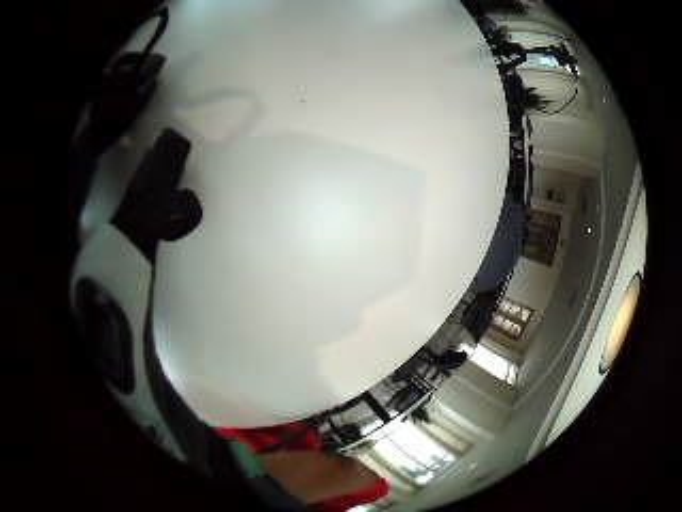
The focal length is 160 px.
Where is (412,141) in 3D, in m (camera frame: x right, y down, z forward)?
(0.044, -0.070, 0.091)

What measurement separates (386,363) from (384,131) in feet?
0.71

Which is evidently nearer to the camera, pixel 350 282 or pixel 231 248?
pixel 231 248

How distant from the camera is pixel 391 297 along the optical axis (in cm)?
12.1

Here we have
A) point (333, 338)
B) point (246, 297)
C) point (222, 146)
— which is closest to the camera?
point (222, 146)

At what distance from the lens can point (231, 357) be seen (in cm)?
7.5

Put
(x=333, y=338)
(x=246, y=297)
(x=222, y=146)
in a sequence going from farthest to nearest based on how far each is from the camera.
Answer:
(x=333, y=338) → (x=246, y=297) → (x=222, y=146)

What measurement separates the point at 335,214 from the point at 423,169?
0.07 meters

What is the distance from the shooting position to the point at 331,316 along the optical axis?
0.10 metres

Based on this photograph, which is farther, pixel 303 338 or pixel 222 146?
pixel 303 338

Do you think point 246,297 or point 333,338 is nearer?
point 246,297

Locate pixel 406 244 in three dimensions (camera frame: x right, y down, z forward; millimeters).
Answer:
(43, -1, 113)

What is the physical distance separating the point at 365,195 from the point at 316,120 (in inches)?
1.83

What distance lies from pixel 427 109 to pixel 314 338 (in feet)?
0.62

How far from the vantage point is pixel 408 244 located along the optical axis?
114mm

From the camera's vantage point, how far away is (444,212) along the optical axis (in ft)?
0.42

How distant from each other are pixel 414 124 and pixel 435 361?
198.1 centimetres

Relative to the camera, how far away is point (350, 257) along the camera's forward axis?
0.09 metres

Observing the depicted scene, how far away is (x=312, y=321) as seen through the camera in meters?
0.09

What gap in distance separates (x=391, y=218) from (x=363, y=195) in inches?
1.02

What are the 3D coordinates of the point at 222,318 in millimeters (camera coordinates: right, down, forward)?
(-67, 40, 69)

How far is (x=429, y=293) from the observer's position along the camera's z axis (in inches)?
6.01

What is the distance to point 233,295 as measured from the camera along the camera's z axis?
6.9 centimetres
